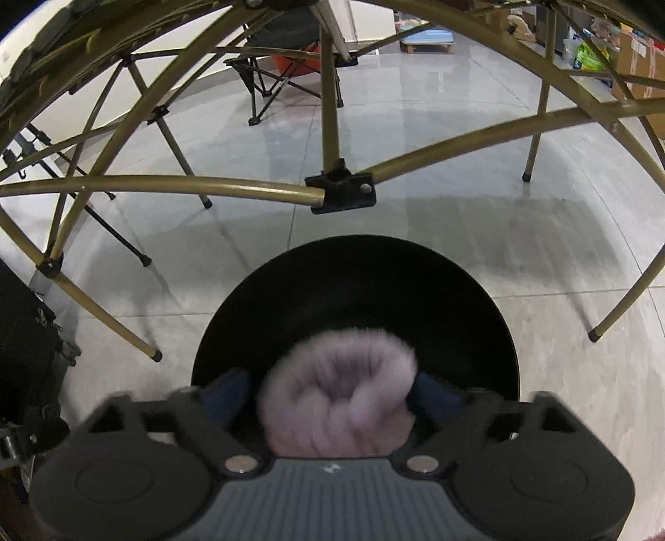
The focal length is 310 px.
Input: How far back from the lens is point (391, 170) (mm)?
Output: Looking through the camera, point (391, 170) is about 201 mm away.
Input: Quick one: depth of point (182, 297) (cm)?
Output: The camera sees point (182, 297) at a depth of 60.2 cm.
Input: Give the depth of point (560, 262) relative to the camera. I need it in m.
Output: Point (560, 262) has a depth from the camera of 0.490 m.
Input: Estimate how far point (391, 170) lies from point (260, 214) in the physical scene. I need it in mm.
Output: The segment joining point (260, 214) and point (391, 170) has a length of 541 mm.
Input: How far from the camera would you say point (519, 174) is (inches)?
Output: From the viewpoint of this photo, point (519, 174) is 24.8 in away.
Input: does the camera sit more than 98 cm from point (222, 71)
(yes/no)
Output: Yes
